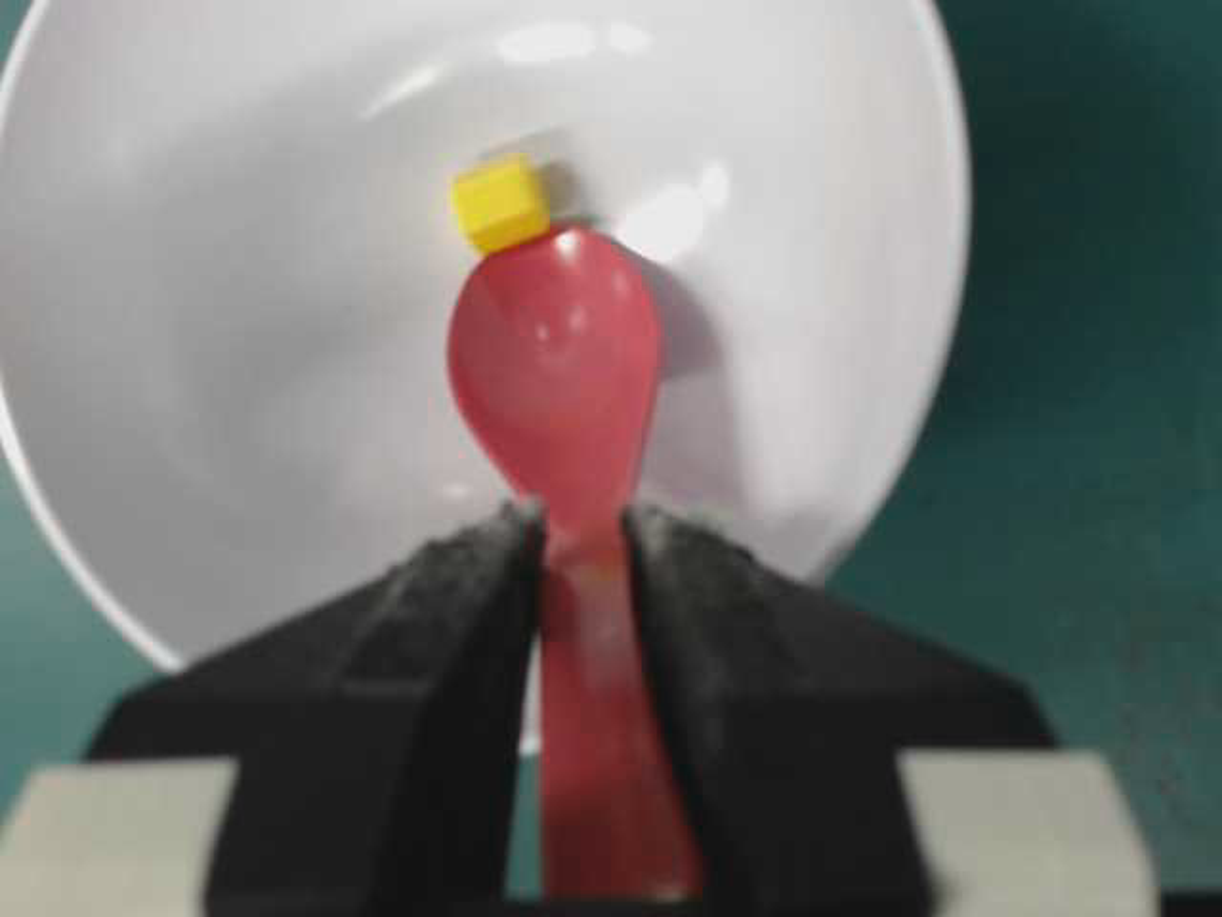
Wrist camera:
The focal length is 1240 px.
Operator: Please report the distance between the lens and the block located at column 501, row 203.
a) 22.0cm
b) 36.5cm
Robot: a) 22.0cm
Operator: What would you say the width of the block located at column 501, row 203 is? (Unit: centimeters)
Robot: 1.6cm
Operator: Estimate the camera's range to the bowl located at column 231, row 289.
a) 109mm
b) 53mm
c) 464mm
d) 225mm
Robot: d) 225mm
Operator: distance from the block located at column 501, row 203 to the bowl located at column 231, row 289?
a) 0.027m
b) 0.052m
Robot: b) 0.052m
